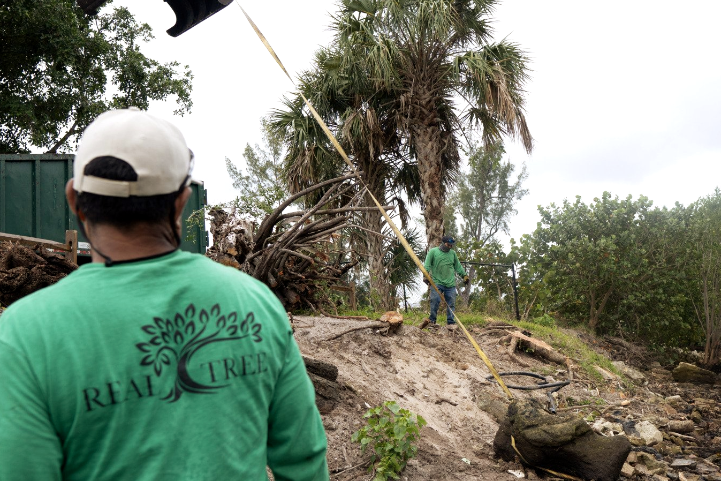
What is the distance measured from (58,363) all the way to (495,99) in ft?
46.0

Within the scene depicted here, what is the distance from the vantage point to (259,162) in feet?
101

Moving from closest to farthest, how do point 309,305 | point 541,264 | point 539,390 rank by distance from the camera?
1. point 309,305
2. point 539,390
3. point 541,264

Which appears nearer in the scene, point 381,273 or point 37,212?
point 37,212

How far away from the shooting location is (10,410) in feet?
4.25

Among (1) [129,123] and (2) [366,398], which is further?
(2) [366,398]

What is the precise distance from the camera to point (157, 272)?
1.45 metres

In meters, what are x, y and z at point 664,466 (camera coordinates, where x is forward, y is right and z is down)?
(8.36, 3.70, 2.75)

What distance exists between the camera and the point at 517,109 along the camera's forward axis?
14.7 meters

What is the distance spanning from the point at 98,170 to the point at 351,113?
13958 millimetres

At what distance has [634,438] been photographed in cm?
987

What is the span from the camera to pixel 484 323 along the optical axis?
46.9 feet

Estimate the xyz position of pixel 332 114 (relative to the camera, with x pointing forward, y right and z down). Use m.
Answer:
(16.06, -0.64, -2.86)

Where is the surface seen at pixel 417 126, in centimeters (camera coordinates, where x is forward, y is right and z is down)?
(1501, 124, -246)

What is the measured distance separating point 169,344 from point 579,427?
6.49m

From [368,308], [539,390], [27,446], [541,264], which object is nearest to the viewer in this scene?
[27,446]

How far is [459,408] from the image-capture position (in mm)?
8952

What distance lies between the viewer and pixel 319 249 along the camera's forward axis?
838 cm

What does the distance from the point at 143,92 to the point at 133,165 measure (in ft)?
64.6

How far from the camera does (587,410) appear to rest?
10.9 m

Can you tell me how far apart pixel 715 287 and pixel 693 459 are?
19.2 metres

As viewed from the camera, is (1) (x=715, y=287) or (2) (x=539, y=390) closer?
(2) (x=539, y=390)

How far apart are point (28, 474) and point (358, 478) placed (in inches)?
197
